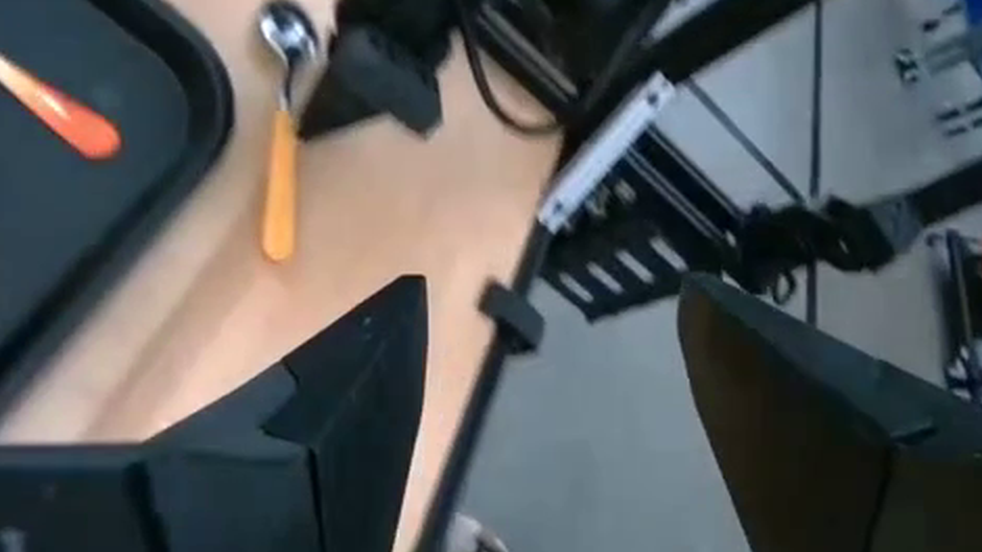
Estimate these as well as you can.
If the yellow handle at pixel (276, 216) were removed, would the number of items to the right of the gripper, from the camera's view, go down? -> No
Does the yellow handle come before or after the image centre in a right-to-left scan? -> After
